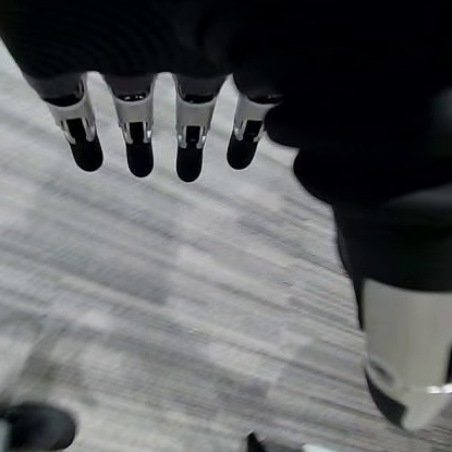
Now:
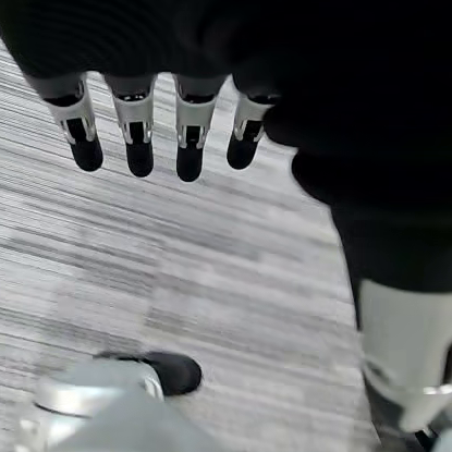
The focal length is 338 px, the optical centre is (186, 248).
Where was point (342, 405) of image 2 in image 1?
out of view
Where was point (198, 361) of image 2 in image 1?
[79, 413]
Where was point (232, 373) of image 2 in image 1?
[114, 424]
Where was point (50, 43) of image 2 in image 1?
on the gripper
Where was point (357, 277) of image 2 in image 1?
on the gripper
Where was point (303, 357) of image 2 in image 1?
[191, 408]
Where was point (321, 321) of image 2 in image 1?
[216, 370]
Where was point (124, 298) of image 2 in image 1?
[1, 341]
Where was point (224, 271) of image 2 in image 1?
[122, 314]
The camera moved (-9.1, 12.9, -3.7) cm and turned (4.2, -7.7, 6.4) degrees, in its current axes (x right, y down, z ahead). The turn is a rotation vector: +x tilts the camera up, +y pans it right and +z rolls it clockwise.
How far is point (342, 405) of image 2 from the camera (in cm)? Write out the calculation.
Match in image 1: out of view, so can't triangulate
Depth by eye ≈ 62.6 cm
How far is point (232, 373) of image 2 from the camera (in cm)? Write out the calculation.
Match in image 1: (114, 424)
Lens distortion: small
With the camera's turn undone = (114, 424) rotated by (-4.2, 7.7, -6.4) degrees = (180, 458)
Shift in y = 458 - 373 = 85 px
Pixels from centre = 458 - 248 = 210 px
Depth = (focal length * move down - pixels from centre * move ahead) / shift = (338 * 12.9 - 210 * (-3.7)) / 85 = (4360.2 - (-777)) / 85 = 5137.2 / 85 = 60.4 cm
